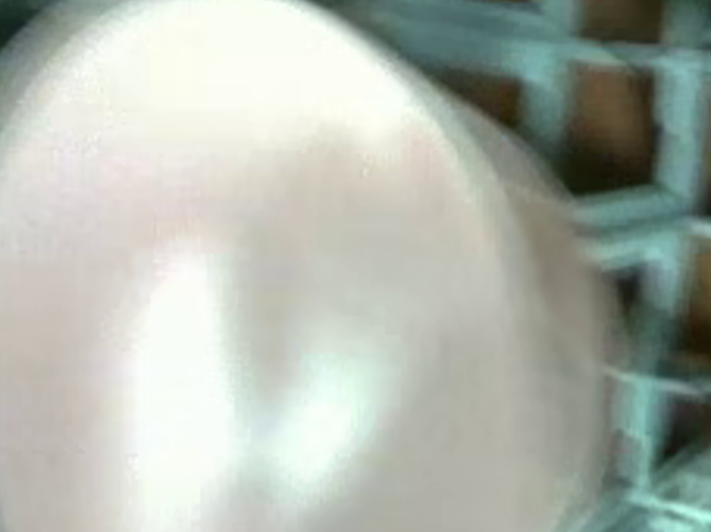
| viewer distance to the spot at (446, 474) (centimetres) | 17.5 |
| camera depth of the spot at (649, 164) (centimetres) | 24.4 |
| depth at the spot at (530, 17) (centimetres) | 25.8 |
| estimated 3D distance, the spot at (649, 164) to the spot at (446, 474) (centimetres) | 10.8 |
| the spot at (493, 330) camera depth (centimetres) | 16.2 |
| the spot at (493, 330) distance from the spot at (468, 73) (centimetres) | 12.5 |
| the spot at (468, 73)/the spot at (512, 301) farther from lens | spot at (468, 73) |
